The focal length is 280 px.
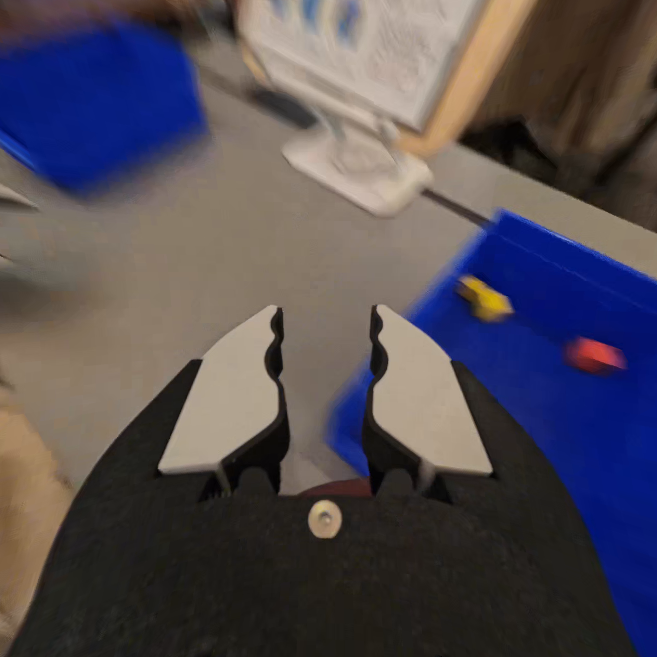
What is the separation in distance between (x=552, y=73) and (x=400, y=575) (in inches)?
73.04

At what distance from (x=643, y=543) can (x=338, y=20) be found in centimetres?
54.3

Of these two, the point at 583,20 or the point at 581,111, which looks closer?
the point at 583,20

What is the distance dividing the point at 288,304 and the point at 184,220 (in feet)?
0.73

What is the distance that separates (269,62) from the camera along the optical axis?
356 mm

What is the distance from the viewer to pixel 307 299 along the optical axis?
354mm

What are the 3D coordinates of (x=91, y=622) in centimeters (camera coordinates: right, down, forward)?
(-3.3, 4.1, 3.8)

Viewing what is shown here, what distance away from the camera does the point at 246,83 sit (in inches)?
24.68

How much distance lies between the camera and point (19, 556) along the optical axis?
28.4 cm

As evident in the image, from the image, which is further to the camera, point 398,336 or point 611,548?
point 611,548

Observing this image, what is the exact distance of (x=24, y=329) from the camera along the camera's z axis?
0.32 meters

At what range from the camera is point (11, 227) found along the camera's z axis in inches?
15.63

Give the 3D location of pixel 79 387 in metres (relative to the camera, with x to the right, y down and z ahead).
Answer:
(-0.263, 0.062, 0.291)

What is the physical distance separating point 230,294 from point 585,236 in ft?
1.76

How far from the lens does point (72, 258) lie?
14.69 inches

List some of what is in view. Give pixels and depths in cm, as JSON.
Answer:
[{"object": "blue box", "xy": [554, 409], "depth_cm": 29.0}, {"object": "red cube", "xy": [595, 355], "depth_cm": 29.2}, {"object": "yellow cube", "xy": [485, 298], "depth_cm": 32.9}]

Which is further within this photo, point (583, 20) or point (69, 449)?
point (583, 20)

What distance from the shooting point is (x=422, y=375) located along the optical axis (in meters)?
0.09
